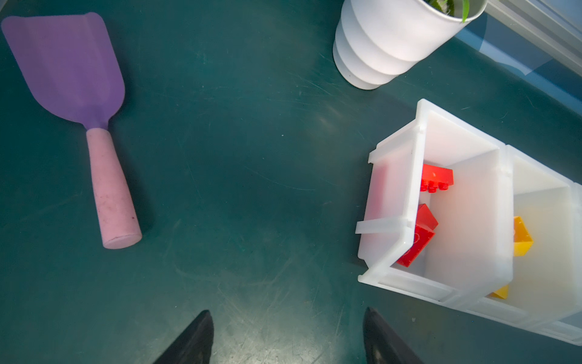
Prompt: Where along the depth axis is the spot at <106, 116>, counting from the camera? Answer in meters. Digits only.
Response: 0.192

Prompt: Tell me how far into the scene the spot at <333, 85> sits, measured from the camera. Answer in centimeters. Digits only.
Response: 27.4

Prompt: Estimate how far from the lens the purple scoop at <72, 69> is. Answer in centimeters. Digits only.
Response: 18.5

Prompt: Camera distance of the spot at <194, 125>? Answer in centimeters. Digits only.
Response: 21.8

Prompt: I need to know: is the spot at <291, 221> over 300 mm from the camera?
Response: No

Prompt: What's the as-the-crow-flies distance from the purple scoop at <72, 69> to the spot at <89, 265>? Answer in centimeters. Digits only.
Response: 16.5

